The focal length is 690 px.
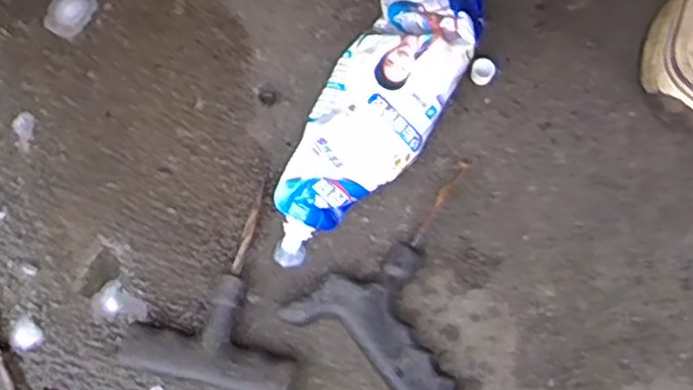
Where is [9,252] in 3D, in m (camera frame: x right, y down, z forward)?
(-0.210, 0.036, 0.427)

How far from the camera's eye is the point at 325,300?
388 mm

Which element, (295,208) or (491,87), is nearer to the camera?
(295,208)

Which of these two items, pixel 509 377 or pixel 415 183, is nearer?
pixel 509 377

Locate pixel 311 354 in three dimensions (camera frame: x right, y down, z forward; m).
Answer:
(-0.021, 0.095, 0.407)

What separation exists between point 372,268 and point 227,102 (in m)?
0.15

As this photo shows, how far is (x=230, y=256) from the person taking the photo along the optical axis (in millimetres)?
421

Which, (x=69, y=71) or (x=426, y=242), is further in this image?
(x=69, y=71)

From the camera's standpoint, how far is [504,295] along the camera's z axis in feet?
1.35

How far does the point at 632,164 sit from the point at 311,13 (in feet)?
0.77

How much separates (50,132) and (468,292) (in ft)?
0.94

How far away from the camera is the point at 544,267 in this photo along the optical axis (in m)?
0.42

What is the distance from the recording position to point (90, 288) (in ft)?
1.38

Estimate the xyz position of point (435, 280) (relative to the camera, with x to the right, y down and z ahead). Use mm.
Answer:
(54, 52, 420)

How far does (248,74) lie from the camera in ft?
1.51

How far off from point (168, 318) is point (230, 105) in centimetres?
14.3

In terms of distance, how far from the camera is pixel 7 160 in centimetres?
44.6

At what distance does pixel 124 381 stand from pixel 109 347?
23 mm

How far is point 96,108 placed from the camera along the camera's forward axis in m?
0.45

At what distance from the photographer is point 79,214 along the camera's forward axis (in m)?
0.44

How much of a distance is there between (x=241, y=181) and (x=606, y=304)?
23.8 cm
